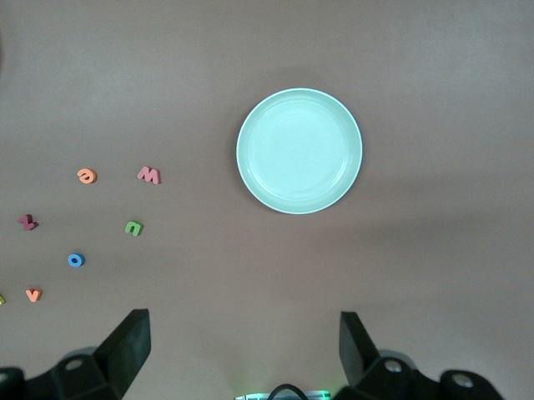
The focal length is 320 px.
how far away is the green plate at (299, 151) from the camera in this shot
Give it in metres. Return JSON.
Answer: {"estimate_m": 0.531}
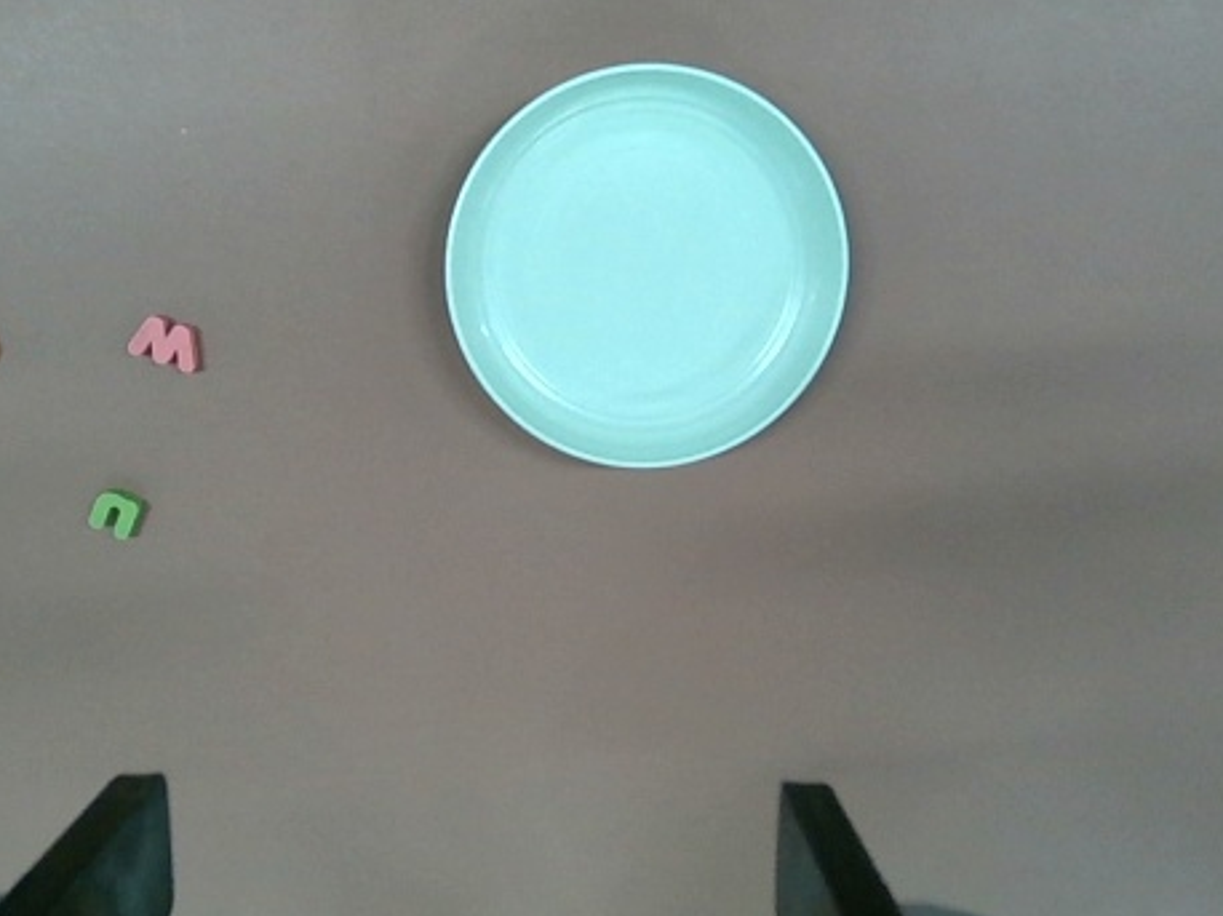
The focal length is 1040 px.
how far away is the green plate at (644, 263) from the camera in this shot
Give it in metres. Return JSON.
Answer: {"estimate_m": 0.530}
